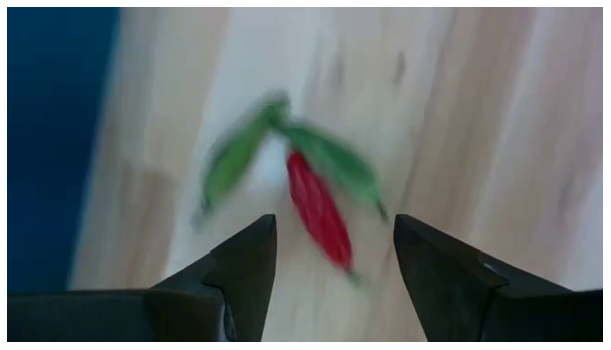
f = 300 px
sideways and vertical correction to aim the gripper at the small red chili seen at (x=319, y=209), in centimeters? left 0.5 / up 0.0
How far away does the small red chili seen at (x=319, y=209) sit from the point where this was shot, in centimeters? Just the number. 12.5
